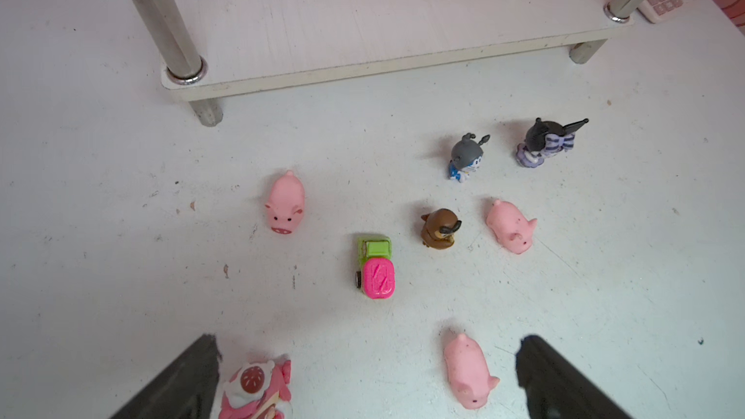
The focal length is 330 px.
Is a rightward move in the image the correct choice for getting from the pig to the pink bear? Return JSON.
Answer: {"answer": "no"}
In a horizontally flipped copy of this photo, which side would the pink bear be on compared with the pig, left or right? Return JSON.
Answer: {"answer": "right"}
